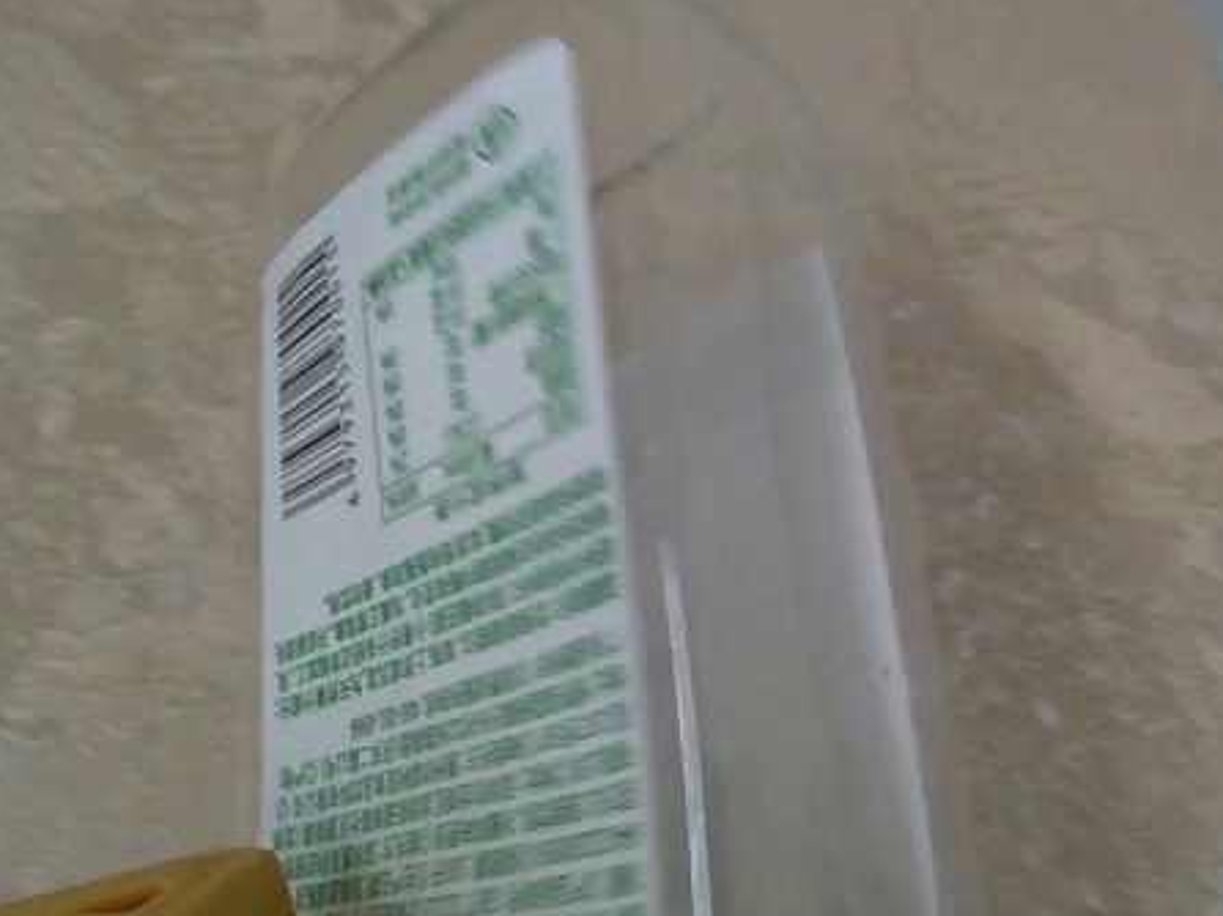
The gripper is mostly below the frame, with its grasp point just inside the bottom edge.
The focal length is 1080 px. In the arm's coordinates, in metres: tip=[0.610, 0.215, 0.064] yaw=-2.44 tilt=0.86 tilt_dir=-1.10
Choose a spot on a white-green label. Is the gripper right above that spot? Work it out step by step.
White-green label: pixel (453, 752)
Where the gripper would land: (688, 911)
Gap right in the image ≈ -0.029 m
Gap up in the image ≈ 0.011 m
Image right, in the arm's axes = (cos(yaw), sin(yaw)) = (cos(-2.44), sin(-2.44)) = (-0.764, -0.645)
Image up, in the arm's axes = (-sin(yaw), cos(yaw)) = (0.645, -0.764)
Move = gap right × image right + gap up × image up = -0.029 × (-0.764, -0.645) + 0.011 × (0.645, -0.764) = (0.029, 0.010) m
Goal = tip + move = (0.610, 0.215) + (0.029, 0.010) = (0.639, 0.225) m
Length of the move = √(0.029² + 0.010²) = 0.031 m
Lined up (within 0.02 m)? 0.031 ≥ 0.02, so no
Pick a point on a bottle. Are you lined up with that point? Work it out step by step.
Bottle: pixel (610, 821)
Where the gripper would land: (688, 911)
Gap right in the image ≈ -0.017 m
Gap up in the image ≈ 0.005 m
Image right, in the arm's axes = (cos(yaw), sin(yaw)) = (cos(-2.44), sin(-2.44)) = (-0.764, -0.645)
Image up, in the arm's axes = (-sin(yaw), cos(yaw)) = (0.645, -0.764)
Move = gap right × image right + gap up × image up = -0.017 × (-0.764, -0.645) + 0.005 × (0.645, -0.764) = (0.016, 0.007) m
Goal = tip + move = (0.610, 0.215) + (0.016, 0.007) = (0.626, 0.222) m
Length of the move = √(0.016² + 0.007²) = 0.017 m
Lined up (within 0.02 m)? 0.017 < 0.02, so yes
